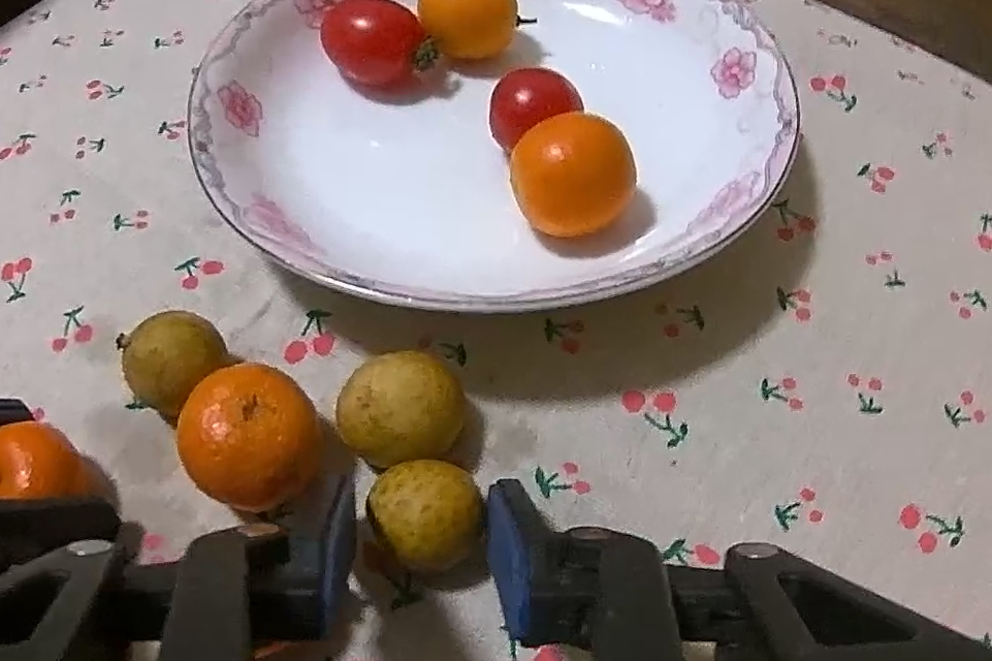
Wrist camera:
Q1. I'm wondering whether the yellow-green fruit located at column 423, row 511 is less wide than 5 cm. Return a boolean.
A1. true

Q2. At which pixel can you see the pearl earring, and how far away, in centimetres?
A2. not found

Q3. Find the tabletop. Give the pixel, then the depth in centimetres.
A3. column 977, row 320, 18.9 cm

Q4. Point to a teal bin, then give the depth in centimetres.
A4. no teal bin in this image

